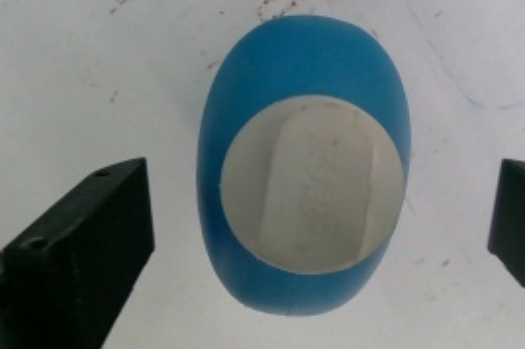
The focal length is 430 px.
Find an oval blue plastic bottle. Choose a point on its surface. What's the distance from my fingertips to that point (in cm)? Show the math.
Where the fingertips would meet: pixel (315, 181), depth ≈ 11.2 cm
Oval blue plastic bottle: pixel (306, 142), depth ≈ 6.6 cm
Ahead = object depth − fingertip depth = 6.6 − 11.2 = -4.6 cm
Right of the fingertips ≈ -0.5 cm
Down from the fingertips ≈ -0.9 cm
Total distance = √(ahead² + right² + down²) = √((-4.6)² + (-0.5)² + (-0.9)²) = 4.7 cm
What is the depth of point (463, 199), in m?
0.27
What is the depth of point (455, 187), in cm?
26.7
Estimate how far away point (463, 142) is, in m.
0.26
